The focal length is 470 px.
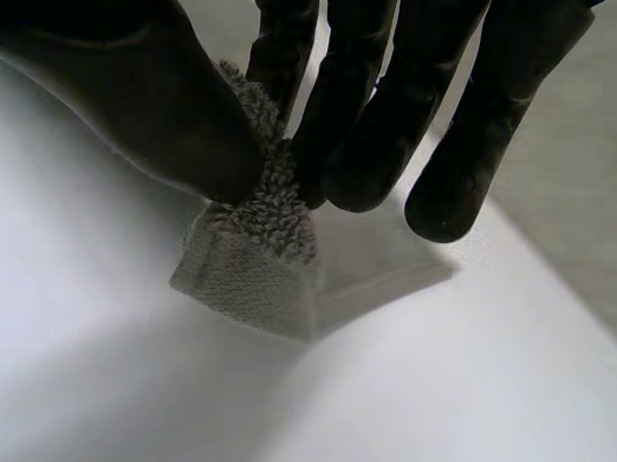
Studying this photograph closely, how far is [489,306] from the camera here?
0.475 meters

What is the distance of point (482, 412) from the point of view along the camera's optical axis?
1.169 feet

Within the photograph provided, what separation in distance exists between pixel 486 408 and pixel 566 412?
121 mm

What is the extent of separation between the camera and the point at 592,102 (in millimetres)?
562

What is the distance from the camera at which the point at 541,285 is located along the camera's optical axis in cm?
58.6

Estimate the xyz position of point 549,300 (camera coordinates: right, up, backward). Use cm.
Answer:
(29.2, -8.5, -56.9)

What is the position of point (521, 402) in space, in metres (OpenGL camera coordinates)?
(0.183, -0.147, -0.397)

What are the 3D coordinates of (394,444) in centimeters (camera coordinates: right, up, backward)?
(5.3, -13.4, -28.7)

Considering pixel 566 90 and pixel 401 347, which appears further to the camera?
pixel 566 90

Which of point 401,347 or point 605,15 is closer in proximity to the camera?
point 401,347

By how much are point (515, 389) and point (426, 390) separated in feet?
0.389

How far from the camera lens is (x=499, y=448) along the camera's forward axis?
0.339 m

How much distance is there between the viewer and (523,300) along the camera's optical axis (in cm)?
52.8

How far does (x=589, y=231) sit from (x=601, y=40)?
0.224 metres

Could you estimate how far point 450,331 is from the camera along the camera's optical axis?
0.404 meters

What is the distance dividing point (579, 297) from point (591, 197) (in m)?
0.132

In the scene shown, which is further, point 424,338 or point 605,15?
point 605,15

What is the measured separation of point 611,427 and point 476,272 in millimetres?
195

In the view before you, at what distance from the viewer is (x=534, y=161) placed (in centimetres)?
61.2

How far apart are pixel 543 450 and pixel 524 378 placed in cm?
6.8

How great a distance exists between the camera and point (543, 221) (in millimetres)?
621
